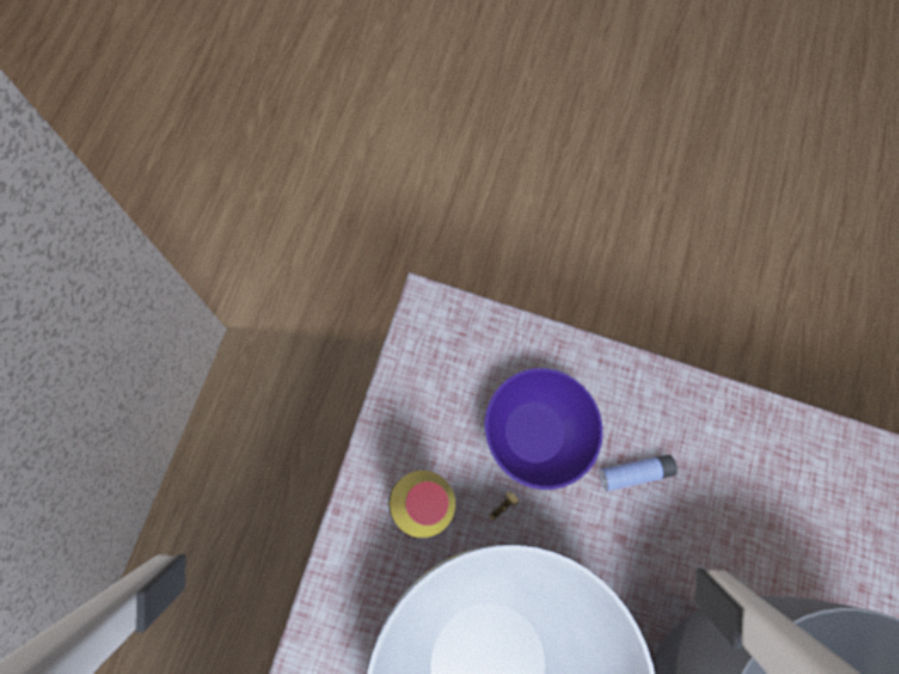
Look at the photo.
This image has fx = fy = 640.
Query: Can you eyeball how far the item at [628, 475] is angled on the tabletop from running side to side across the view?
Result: 12 degrees
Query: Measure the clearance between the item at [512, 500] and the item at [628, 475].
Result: 3.2 in
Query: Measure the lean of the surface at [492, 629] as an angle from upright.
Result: 90 degrees
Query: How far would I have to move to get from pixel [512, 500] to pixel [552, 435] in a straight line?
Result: 2.9 in
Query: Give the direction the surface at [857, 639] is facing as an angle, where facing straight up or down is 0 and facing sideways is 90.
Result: 83 degrees
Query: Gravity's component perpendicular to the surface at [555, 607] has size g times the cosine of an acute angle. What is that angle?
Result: 47 degrees
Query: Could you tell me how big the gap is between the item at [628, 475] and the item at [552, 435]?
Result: 0.9 in
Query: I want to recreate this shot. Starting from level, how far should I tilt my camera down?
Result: 74 degrees
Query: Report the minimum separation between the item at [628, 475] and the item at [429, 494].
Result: 6.0 in
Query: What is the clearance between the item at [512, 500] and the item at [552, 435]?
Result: 0.7 in
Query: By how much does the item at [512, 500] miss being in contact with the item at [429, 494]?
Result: 1.7 in
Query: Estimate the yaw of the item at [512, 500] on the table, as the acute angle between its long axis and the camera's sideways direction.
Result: 40 degrees
